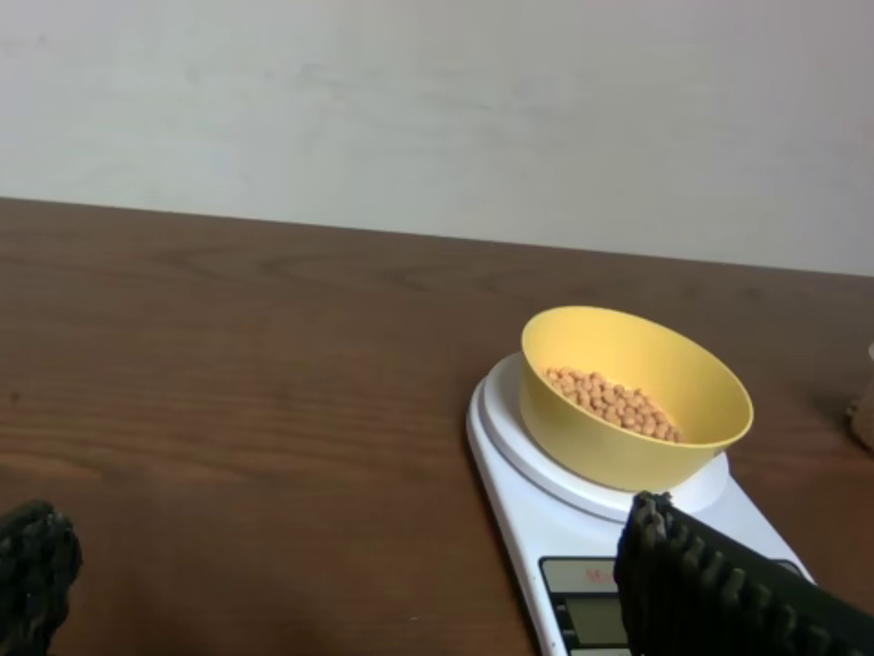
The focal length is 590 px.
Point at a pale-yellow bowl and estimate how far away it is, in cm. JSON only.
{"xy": [599, 339], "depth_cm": 36.5}
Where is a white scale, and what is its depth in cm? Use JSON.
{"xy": [559, 512], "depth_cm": 29.7}
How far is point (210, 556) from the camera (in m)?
0.270
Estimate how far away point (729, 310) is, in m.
0.595
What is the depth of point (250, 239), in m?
0.559
